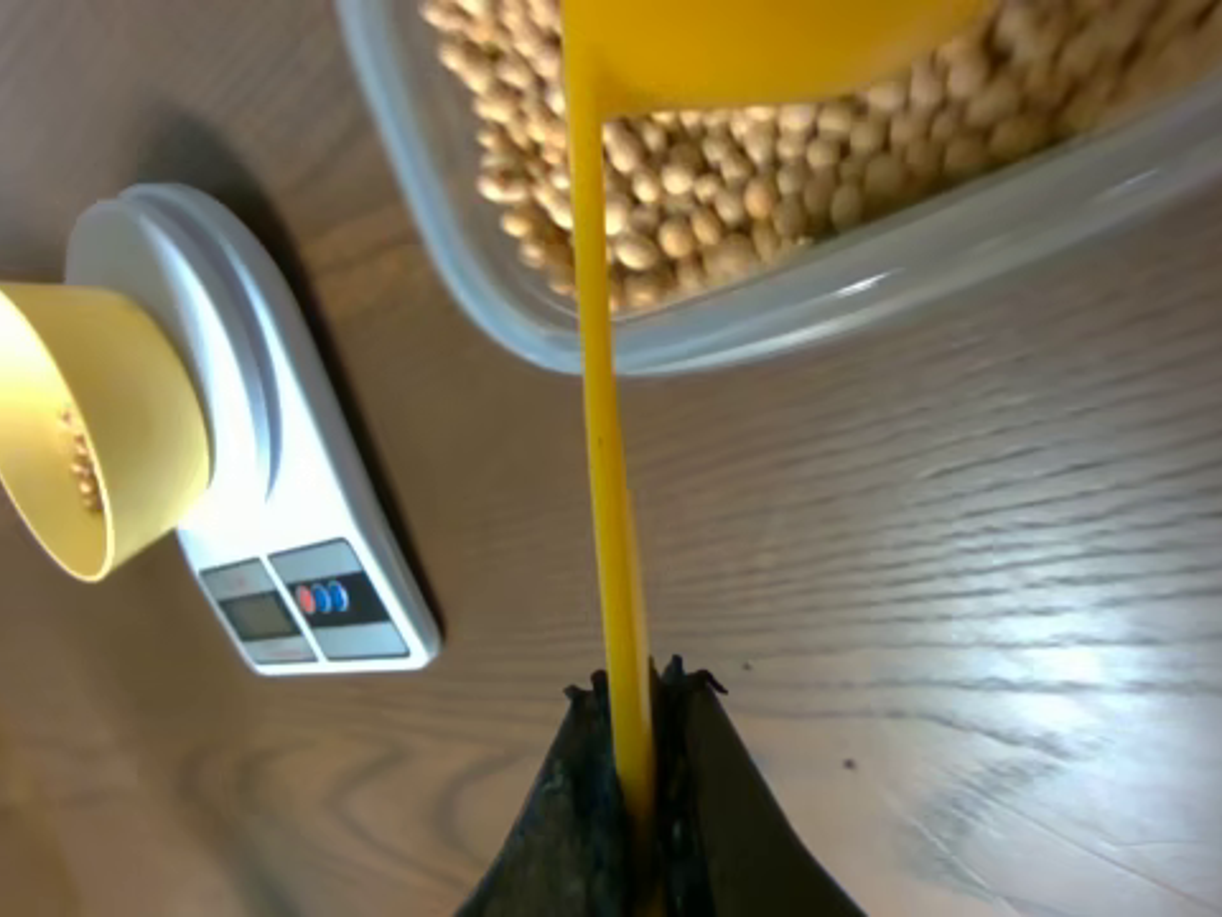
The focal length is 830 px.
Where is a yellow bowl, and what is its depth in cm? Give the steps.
Position in the image: (62, 347)
Endpoints: (22, 282), (150, 540)
Apparent span = √((150 − 22)² + (540 − 282)²) = 288 px
Real span ≈ 10.0 cm
Distance from the camera = focal length × real span ÷ apparent span = 830 × 10.0 ÷ 288 = 28.8 cm
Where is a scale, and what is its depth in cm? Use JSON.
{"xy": [283, 533], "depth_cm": 34.1}
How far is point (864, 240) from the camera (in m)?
0.121
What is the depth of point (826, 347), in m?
0.203
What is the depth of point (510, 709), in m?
0.325
